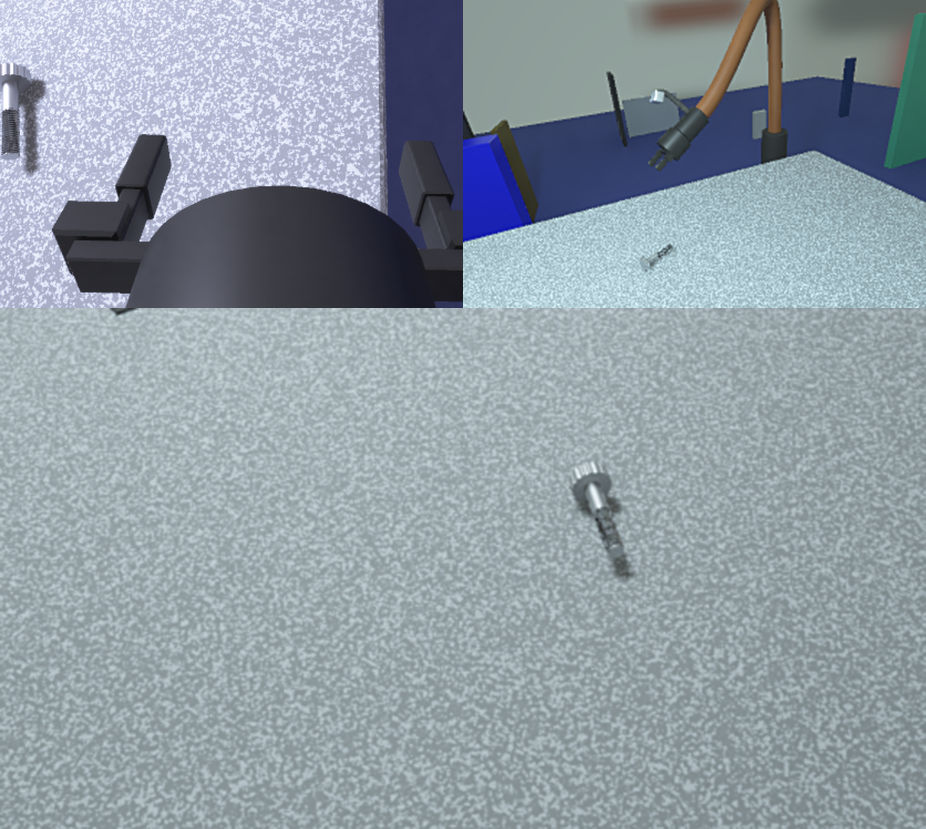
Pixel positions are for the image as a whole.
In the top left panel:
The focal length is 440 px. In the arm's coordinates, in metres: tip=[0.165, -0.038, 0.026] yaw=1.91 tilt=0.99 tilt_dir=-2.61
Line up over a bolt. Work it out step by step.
Bolt: pixel (10, 89)
Going straight down, the gripper lands at: (328, 196)
Error right in the image ≈ -0.206 m
Error up in the image ≈ 0.072 m
Image right, in the arm's axes = (cos(yaw), sin(yaw)) = (cos(1.91), sin(1.91)) = (-0.333, 0.943)
Image up, in the arm's axes = (-sin(yaw), cos(yaw)) = (-0.943, -0.333)
Move = error right × image right + error up × image up = -0.206 × (-0.333, 0.943) + 0.072 × (-0.943, -0.333) = (0.001, -0.218) m
Goal = tip + move = (0.165, -0.038) + (0.001, -0.218) = (0.166, -0.256) m
Distance to move = √(0.001² + (-0.218)²) = 0.218 m
Already lined up (within 0.02 m)? 0.218 ≥ 0.02, so no
